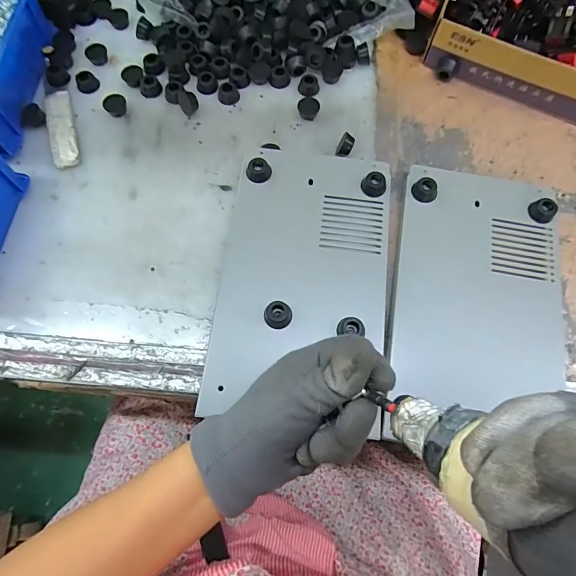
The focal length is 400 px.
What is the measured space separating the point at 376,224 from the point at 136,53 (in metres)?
0.368

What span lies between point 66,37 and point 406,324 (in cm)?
51.6

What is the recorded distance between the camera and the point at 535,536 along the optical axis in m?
0.111

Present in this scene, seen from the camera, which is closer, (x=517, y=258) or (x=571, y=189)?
(x=517, y=258)

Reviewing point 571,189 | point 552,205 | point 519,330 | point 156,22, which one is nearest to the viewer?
point 519,330

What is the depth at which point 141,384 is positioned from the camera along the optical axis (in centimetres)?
35.4

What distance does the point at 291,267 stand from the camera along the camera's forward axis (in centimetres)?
38.0

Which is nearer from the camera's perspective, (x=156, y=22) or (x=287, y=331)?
(x=287, y=331)

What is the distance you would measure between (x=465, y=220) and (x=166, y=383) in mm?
328

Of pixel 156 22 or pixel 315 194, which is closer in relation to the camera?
pixel 315 194

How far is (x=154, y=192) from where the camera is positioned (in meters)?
0.424

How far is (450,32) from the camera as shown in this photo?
428mm

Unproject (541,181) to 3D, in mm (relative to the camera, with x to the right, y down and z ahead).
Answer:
(277, -117, 432)

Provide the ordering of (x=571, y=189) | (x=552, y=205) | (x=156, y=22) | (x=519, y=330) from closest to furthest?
(x=519, y=330), (x=552, y=205), (x=571, y=189), (x=156, y=22)

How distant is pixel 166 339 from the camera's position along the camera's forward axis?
1.210 feet

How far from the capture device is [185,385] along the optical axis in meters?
0.353

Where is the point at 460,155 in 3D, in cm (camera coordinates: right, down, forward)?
(19.2, -14.7, 43.9)

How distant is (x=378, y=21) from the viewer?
0.456 meters

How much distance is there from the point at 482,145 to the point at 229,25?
320 millimetres

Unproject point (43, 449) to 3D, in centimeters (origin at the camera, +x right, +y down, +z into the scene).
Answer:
(-66.4, 44.0, 107.6)

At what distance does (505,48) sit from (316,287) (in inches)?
13.06

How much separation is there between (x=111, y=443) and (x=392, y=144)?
1.515 ft

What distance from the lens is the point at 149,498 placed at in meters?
0.252
